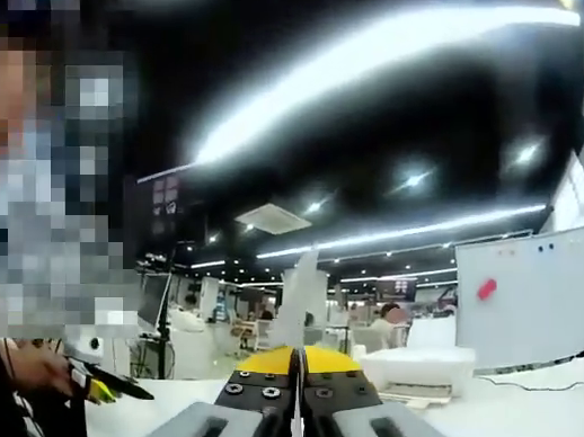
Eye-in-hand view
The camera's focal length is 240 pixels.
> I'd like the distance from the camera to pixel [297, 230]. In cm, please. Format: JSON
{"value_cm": 447.9}
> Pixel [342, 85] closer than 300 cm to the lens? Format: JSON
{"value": true}
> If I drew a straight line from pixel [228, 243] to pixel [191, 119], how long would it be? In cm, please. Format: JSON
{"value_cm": 328.5}
